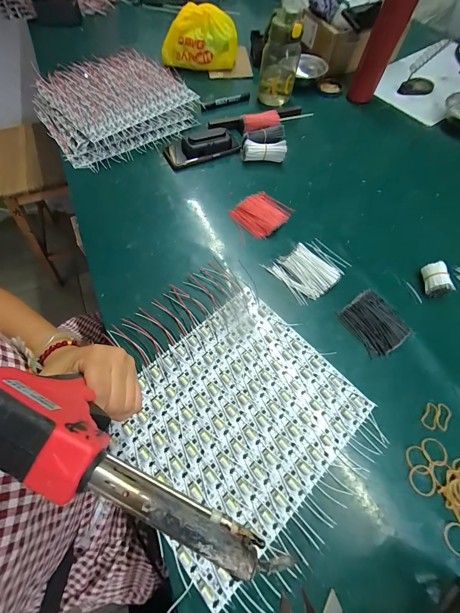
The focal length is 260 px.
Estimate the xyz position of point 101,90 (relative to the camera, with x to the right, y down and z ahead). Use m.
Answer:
(-0.306, -0.512, 0.573)

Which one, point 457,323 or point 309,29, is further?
point 309,29

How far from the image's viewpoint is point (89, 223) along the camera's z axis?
0.459 meters

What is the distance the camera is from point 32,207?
3.855 ft

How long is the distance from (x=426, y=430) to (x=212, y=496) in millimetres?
285

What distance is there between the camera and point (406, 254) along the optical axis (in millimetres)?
482

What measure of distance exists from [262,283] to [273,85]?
1.909 ft

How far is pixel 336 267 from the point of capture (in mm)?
456

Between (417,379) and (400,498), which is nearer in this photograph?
(400,498)

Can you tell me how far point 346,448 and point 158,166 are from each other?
60.6cm

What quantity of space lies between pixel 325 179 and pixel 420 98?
0.308 metres

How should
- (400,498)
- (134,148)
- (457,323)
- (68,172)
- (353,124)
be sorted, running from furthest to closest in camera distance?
(353,124)
(134,148)
(68,172)
(457,323)
(400,498)

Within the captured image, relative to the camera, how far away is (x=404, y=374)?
39.1 cm

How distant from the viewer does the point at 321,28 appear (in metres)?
0.654

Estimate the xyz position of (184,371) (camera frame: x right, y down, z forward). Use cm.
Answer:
(-6.6, 9.1, 36.3)

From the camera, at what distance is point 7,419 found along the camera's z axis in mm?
115

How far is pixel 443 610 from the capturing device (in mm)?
288

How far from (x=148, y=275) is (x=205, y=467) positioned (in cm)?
29.1

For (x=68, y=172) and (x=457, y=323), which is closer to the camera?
(x=457, y=323)

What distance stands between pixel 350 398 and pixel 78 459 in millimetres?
348

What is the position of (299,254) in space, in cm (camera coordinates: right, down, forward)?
(11.6, -9.0, 45.1)

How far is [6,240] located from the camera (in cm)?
119.2

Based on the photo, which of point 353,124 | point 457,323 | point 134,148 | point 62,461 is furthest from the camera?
point 353,124
